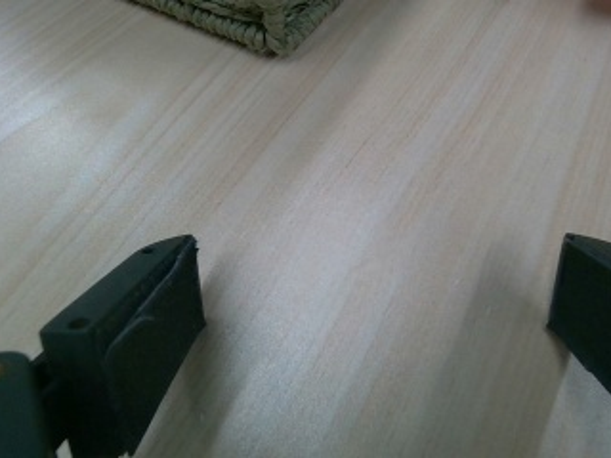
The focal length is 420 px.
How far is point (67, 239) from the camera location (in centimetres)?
11.3

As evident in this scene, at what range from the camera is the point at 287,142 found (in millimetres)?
126

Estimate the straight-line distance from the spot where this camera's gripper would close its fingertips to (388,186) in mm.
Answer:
21

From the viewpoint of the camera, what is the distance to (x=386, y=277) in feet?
0.340

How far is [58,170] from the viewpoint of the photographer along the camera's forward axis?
123mm

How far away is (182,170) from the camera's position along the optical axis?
0.122 meters

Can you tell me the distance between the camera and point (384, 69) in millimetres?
139

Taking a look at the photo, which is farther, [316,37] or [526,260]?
[316,37]

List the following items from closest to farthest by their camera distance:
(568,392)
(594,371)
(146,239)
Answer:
(594,371) → (568,392) → (146,239)

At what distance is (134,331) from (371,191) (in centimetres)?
7.2

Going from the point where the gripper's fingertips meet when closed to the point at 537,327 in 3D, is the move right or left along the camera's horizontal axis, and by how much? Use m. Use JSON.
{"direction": "right", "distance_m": 0.038}

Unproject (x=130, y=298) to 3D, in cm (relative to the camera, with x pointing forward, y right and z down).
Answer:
(6.8, -2.8, 1.1)

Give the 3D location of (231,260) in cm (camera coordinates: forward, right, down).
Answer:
(10.8, -1.9, 0.8)

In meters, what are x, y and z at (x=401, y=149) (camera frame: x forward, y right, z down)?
(0.122, 0.029, -0.024)

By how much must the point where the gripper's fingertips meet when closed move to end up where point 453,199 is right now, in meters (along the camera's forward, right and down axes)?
(0.001, 0.023, -0.016)

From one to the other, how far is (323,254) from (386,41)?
87mm

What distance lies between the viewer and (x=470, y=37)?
145 millimetres

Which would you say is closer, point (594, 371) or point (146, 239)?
point (594, 371)

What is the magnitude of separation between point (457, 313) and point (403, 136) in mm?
56

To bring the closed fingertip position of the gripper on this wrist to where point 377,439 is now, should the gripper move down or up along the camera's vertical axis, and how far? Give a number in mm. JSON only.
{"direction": "down", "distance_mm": 37}

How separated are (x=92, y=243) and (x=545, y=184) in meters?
0.125

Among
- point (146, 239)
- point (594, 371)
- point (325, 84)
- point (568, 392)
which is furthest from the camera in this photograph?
point (325, 84)

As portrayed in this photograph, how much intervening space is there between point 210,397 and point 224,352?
1.0 centimetres

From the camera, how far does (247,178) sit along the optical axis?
12.0cm

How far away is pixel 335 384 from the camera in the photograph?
0.092 meters

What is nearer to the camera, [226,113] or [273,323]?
[273,323]

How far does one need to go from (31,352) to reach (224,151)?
6.8cm
